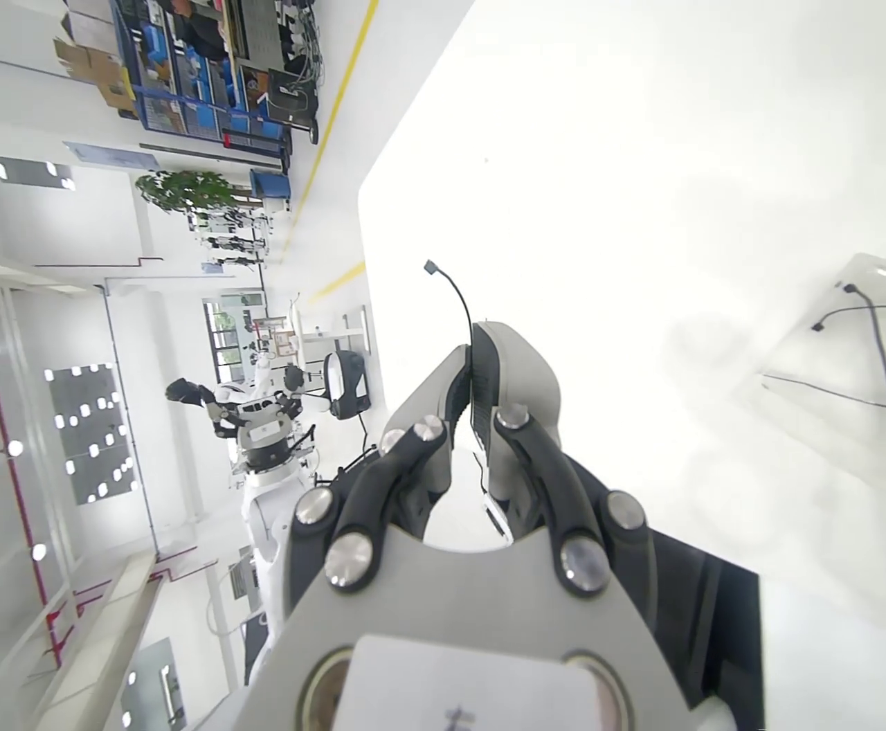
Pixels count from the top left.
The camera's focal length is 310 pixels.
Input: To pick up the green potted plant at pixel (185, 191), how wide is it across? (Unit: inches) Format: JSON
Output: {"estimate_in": 22.5}
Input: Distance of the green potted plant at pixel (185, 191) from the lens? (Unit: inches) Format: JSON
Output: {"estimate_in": 180.8}
